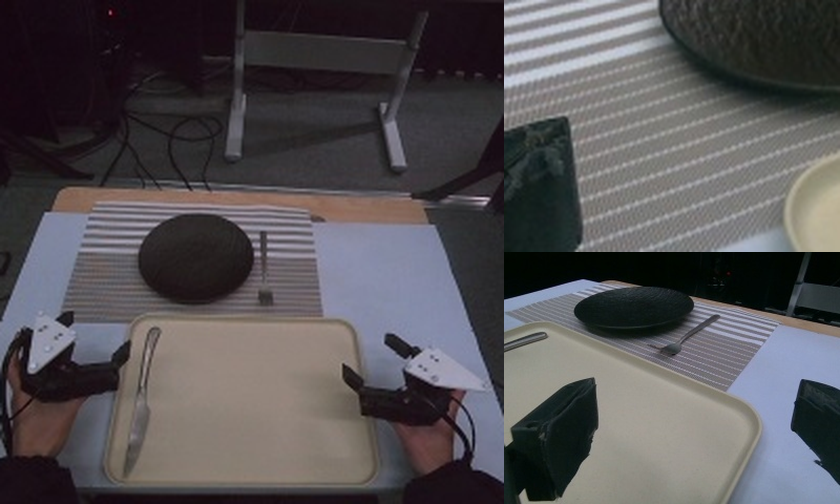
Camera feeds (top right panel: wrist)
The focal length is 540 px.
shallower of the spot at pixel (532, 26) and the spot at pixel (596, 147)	the spot at pixel (596, 147)
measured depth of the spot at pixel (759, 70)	26.3 cm
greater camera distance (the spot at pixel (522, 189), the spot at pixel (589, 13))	the spot at pixel (589, 13)
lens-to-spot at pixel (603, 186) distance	25.0 cm
